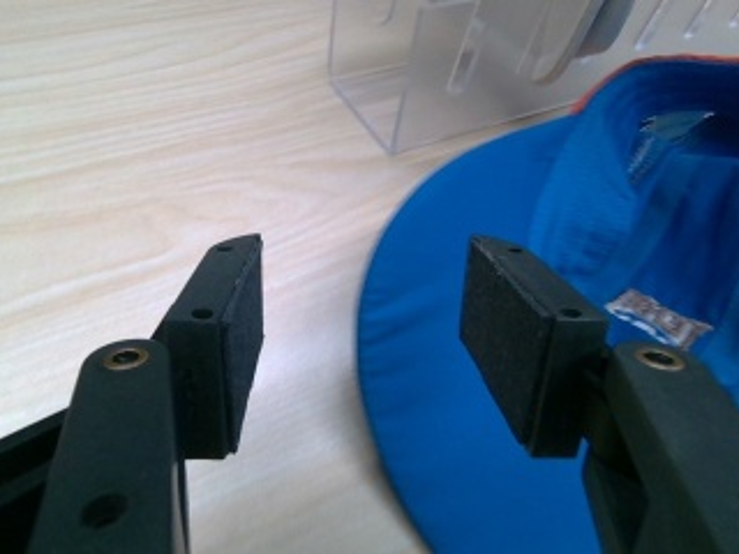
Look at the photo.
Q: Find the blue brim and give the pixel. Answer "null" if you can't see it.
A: (444,451)
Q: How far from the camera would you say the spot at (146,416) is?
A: Approximately 5.9 centimeters
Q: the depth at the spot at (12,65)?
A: Approximately 24.0 centimeters
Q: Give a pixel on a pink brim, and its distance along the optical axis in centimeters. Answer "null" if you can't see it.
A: null
